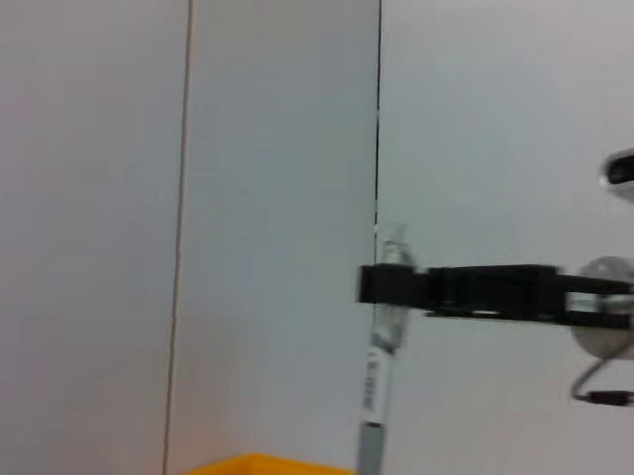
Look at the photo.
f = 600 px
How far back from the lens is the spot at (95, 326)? 0.435 meters
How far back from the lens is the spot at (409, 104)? 0.855 meters
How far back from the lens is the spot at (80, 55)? 0.427 meters
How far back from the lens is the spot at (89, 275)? 0.431 meters
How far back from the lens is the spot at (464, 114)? 0.822 meters
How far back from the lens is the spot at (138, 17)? 0.473 meters
